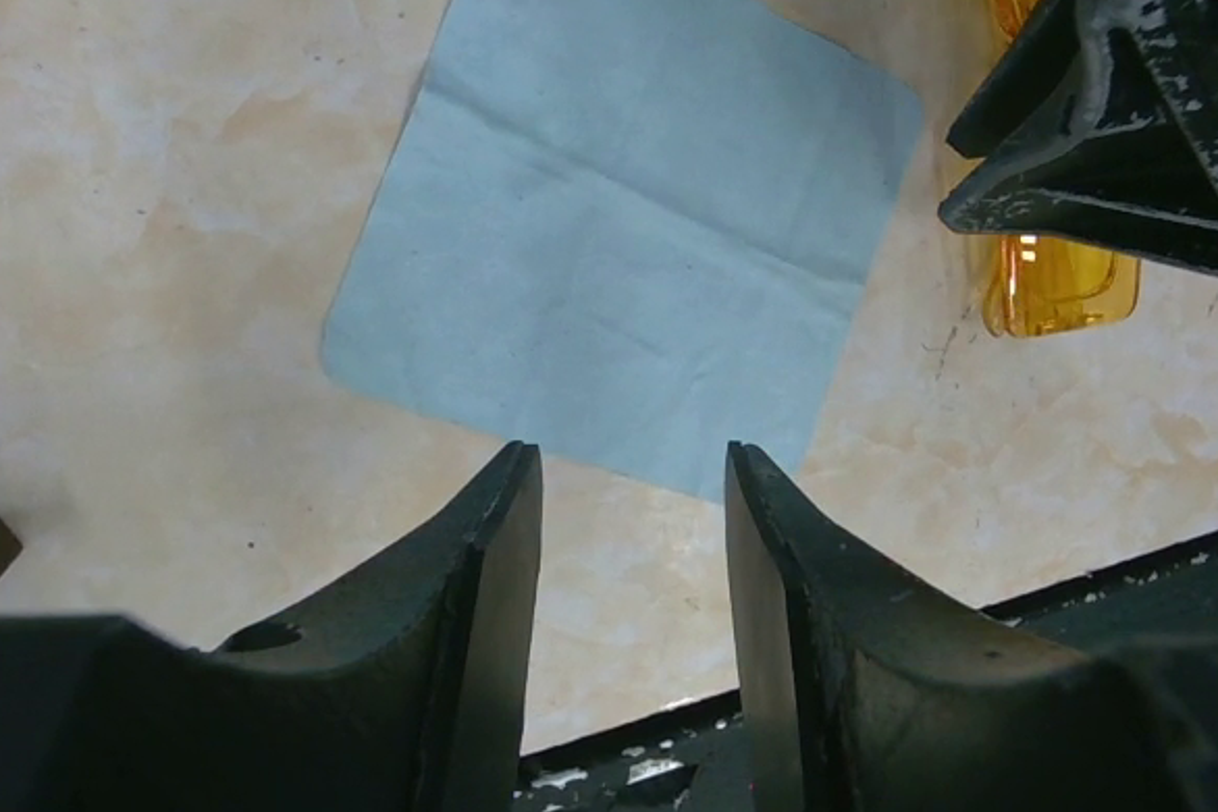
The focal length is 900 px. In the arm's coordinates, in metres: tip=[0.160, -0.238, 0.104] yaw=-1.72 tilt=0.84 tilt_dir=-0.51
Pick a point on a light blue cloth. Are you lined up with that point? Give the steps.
Light blue cloth: at (601, 293)
Where the gripper would land, going straight down: (502, 391)
Gap right in the picture ≈ 0.027 m
Gap up in the picture ≈ 0.025 m
Picture right, in the arm's axes = (cos(yaw), sin(yaw)) = (cos(-1.72), sin(-1.72)) = (-0.149, -0.989)
Picture up, in the arm's axes = (-sin(yaw), cos(yaw)) = (0.989, -0.149)
Move = gap right × picture right + gap up × picture up = 0.027 × (-0.149, -0.989) + 0.025 × (0.989, -0.149) = (0.021, -0.030) m
Target = tip + move = (0.160, -0.238) + (0.021, -0.030) = (0.181, -0.268) m
Distance to move = √(0.021² + (-0.030)²) = 0.037 m
Lined up (within 0.02 m)? 0.037 ≥ 0.02, so no
